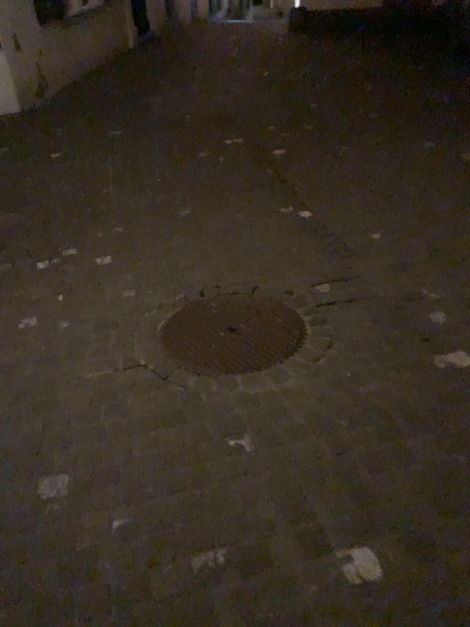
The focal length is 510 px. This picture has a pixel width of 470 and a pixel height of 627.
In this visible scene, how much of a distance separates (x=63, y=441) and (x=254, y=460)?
2.34 ft

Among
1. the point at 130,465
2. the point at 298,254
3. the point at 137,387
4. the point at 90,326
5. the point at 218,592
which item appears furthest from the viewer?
the point at 298,254

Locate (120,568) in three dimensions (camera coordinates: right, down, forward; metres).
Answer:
(-0.32, 0.74, 1.45)

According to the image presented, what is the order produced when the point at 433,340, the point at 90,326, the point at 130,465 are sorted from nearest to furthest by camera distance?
the point at 130,465, the point at 433,340, the point at 90,326

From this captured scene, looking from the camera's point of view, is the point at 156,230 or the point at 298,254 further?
the point at 156,230

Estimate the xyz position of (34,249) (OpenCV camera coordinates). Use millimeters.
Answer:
(-1393, -397, 3590)

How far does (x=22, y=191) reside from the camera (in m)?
4.53

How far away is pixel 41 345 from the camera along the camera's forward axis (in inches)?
99.2

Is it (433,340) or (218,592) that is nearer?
(218,592)

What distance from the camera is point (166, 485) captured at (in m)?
1.70

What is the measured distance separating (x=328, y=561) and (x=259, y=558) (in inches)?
7.5

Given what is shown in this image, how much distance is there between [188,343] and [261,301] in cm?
53

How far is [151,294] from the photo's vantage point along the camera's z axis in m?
2.91

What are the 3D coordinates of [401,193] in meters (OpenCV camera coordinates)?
(1.26, -0.85, 3.87)

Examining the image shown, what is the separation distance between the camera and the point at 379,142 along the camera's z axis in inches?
193

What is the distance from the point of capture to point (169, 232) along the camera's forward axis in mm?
3631

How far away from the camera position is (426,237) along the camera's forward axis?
3258mm

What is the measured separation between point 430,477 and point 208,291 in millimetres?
1584

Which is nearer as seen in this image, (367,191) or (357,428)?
(357,428)

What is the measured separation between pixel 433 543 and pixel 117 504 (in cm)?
96

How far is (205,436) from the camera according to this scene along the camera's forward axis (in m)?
1.89

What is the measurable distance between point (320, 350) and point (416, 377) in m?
0.43

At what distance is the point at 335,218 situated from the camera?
3.65 m
